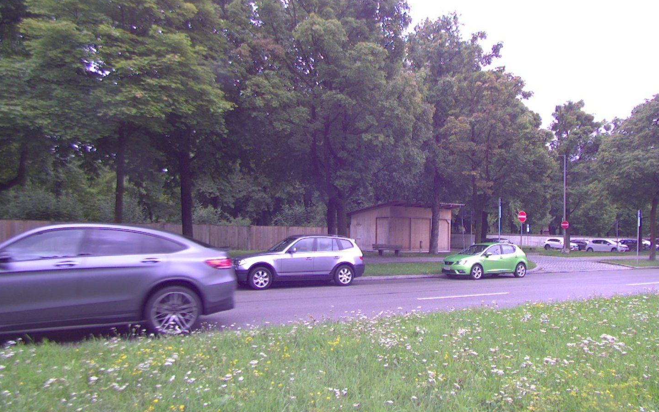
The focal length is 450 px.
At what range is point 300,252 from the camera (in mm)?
14212

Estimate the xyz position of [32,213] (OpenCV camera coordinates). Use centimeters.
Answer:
(-1864, 52, 3085)

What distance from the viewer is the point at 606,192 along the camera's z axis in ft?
98.6

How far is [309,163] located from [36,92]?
1158 cm

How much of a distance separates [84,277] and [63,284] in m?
0.24

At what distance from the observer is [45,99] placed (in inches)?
509

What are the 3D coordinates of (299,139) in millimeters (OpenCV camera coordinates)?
(-1081, -2408, 17543)

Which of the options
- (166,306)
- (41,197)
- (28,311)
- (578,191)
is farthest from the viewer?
(578,191)

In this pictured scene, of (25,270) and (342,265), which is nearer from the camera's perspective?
(25,270)

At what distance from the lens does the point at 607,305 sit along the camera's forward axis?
747 centimetres

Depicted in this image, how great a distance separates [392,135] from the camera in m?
17.3

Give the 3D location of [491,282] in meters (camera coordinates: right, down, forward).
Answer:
(5.33, 2.39, 14.28)

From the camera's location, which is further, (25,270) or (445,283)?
(445,283)

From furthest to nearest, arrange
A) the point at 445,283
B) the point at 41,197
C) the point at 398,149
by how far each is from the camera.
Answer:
the point at 41,197 > the point at 398,149 > the point at 445,283

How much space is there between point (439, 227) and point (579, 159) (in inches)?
679

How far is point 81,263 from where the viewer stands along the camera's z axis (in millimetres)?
6321

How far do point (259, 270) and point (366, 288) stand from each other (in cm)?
570

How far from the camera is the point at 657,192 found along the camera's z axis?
93.6 feet

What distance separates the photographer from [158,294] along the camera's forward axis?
6.62m

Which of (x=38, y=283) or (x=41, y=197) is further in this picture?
(x=41, y=197)

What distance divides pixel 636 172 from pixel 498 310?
26635 mm

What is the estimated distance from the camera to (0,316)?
5875mm

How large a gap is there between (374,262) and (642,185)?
20.8 meters
